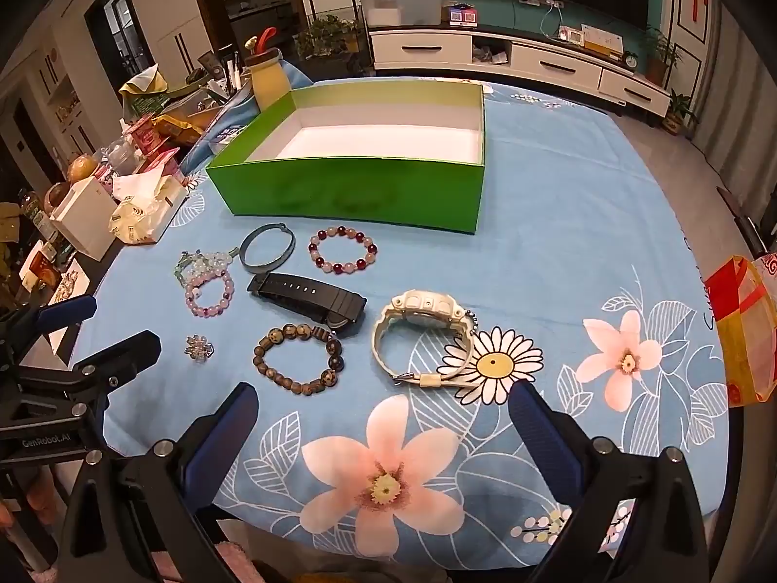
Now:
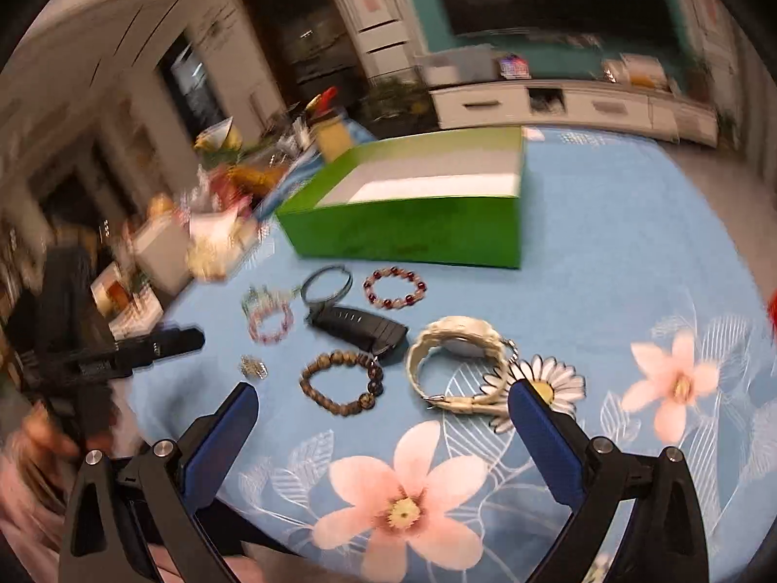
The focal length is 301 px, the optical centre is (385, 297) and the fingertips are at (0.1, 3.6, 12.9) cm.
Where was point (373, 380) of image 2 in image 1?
[334, 356]
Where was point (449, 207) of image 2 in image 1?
[405, 169]
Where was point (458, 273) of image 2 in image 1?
[410, 236]
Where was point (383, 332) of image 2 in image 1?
[341, 305]
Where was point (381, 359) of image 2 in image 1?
[339, 332]
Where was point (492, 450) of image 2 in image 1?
[460, 421]
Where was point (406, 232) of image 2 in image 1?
[354, 191]
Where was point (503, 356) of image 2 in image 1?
[468, 332]
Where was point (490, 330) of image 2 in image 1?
[456, 306]
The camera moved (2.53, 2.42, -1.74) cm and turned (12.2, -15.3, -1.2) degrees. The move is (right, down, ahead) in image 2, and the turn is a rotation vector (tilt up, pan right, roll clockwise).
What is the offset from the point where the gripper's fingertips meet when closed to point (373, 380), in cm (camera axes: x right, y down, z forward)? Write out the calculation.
Match in image 1: (334, 356)
Lens distortion: small
Corrected for the turn = (334, 356) rotated by (-12.2, 15.3, 1.2) degrees = (413, 426)
Disparity in y = 426 − 380 = 46 px
Pixels from centre = 426 − 297 = 129 px
Depth = (focal length × move down − pixels from centre × move ahead) ÷ disparity = (301 × 2.42 − 129 × (-1.74)) ÷ 46 = (728.42 − (-224.46)) ÷ 46 = 952.88 ÷ 46 = 20.7 cm
Right of the camera ≈ -0.8 cm
Down from the camera ≈ 5.9 cm
Offset = (right, down, depth) − fingertips = (-0.8, 5.9, 20.7) − (0.1, 3.6, 12.9) = (-0.9, 2.3, 7.8) cm
Between the fingers? no
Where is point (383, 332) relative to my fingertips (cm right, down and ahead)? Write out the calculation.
Match in image 1: (341, 305)
Lens distortion: small
Corrected for the turn = (341, 305) rotated by (-12.2, 15.3, 1.2) degrees = (421, 371)
Disparity in y = 371 − 332 = 39 px
Pixels from centre = 371 − 297 = 74 px
Depth = (focal length × move down − pixels from centre × move ahead) ÷ disparity = (301 × 2.42 − 74 × (-1.74)) ÷ 39 = (728.42 − (-128.76)) ÷ 39 = 857.18 ÷ 39 = 22.0 cm
Right of the camera = (x − centre x) × depth ÷ focal length = (383 − 385) × 22.0 ÷ 301 = -0.1 cm
Down from the camera = (y − centre y) × depth ÷ focal length = (332 − 297) × 22.0 ÷ 301 = 2.6 cm
Offset = (right, down, depth) − fingertips = (-0.1, 2.6, 22.0) − (0.1, 3.6, 12.9) = (-0.2, -1.0, 9.1) cm
Between the fingers? no
